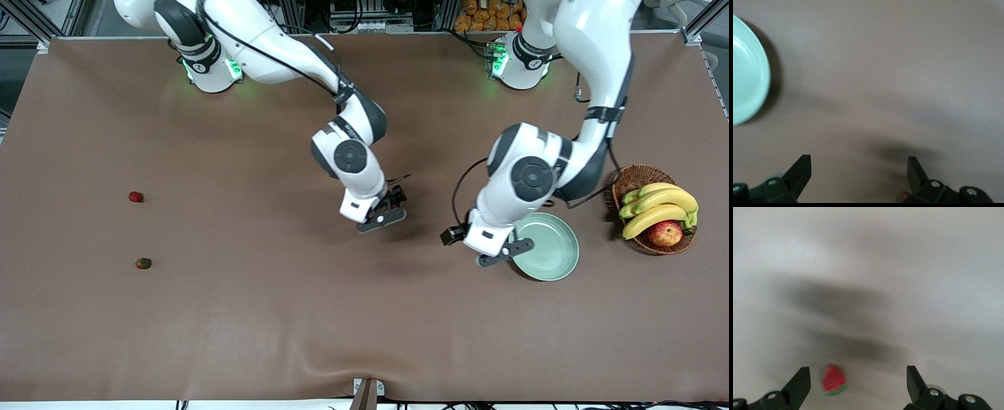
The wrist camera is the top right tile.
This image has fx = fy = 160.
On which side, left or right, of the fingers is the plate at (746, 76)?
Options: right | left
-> left
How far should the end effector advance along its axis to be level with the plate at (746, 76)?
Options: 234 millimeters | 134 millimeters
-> 134 millimeters
